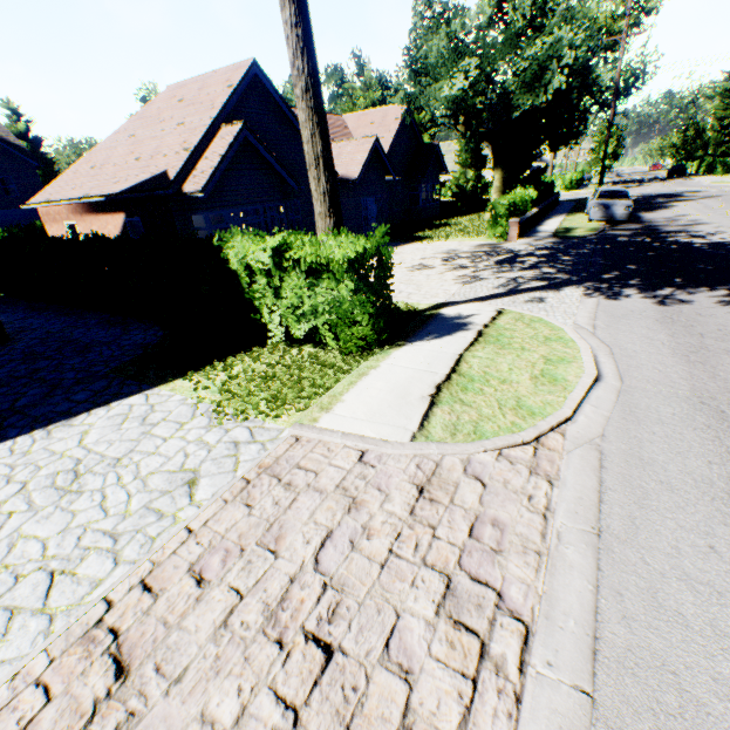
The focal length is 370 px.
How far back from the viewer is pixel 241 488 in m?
4.33

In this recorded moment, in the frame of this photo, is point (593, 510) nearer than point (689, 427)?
Yes

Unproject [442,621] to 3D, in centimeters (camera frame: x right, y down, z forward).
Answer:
(58, 192, 283)

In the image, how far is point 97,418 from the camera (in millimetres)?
6009

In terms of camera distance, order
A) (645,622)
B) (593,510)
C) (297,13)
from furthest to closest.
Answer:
(297,13), (593,510), (645,622)

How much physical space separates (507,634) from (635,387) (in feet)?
14.6

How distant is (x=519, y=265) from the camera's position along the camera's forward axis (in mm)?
12880

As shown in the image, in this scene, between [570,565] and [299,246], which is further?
[299,246]

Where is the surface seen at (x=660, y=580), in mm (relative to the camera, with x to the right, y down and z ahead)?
(2338, 1708, 2994)

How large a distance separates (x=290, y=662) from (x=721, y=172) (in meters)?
67.8

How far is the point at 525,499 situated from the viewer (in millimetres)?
3806

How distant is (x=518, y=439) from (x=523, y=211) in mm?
18937

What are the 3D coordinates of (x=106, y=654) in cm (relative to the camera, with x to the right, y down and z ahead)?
(-195, 218, 284)

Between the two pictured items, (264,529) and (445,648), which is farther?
(264,529)

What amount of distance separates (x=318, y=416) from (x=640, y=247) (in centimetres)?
1472

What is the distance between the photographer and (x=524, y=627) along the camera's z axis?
2.75 meters

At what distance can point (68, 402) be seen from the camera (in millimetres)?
6599

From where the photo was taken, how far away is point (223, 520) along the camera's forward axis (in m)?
3.91

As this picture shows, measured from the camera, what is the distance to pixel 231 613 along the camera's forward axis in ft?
9.88

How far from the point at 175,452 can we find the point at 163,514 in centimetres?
113

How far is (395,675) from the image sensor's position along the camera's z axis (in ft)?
8.38

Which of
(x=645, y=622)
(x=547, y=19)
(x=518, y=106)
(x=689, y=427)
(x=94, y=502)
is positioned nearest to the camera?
(x=645, y=622)

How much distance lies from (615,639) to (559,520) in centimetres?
102
